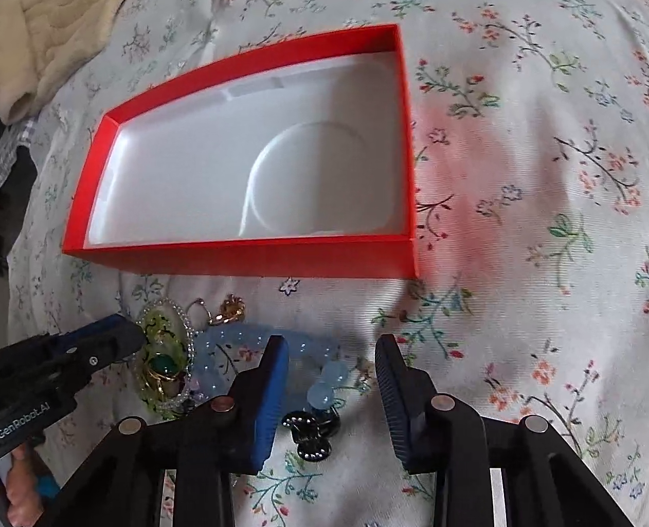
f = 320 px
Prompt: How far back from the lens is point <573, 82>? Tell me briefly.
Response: Somewhere near 4.5 inches.

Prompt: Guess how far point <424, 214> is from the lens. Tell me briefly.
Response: About 5.4 inches.

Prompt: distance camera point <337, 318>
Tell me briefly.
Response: Close to 5.4 inches.

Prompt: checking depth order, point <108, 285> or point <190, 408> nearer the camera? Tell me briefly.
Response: Point <190, 408>, I think.

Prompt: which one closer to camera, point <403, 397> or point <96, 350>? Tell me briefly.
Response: Point <403, 397> is closest.

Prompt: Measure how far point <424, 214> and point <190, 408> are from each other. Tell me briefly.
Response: Close to 6.2 inches.

